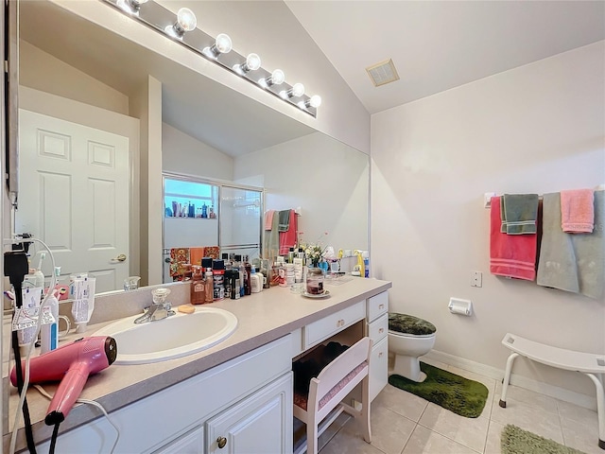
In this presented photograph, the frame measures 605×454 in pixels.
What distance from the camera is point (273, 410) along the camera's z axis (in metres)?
1.01

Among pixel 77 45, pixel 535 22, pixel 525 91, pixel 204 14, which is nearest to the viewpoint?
pixel 77 45

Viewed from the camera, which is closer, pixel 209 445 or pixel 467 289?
pixel 209 445

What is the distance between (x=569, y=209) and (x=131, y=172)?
2444 millimetres

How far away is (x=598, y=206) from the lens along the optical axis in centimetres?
160

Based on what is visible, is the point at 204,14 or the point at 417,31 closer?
the point at 204,14

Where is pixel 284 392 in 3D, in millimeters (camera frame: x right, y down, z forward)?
(-74, 662, 1060)

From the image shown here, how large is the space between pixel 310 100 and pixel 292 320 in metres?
1.55

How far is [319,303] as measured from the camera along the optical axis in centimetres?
135

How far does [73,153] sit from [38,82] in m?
0.24

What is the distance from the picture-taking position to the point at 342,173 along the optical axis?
2369mm

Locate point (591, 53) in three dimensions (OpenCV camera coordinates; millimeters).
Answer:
(1827, -1097, 1679)

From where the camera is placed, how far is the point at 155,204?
1212 millimetres

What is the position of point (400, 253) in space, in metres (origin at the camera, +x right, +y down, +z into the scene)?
(0.91, 0.25, 2.47)

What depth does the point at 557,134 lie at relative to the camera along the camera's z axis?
1.78 metres

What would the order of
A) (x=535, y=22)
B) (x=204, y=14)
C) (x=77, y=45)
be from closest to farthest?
(x=77, y=45) < (x=204, y=14) < (x=535, y=22)

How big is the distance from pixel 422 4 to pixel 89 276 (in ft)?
7.44

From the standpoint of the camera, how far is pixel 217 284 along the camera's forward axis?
52.9 inches

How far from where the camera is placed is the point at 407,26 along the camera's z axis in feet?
5.76

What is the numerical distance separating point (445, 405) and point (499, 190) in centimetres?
156

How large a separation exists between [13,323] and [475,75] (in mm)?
2812

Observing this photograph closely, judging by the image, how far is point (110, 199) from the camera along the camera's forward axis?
3.53 ft

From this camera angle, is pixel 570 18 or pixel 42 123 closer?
pixel 42 123
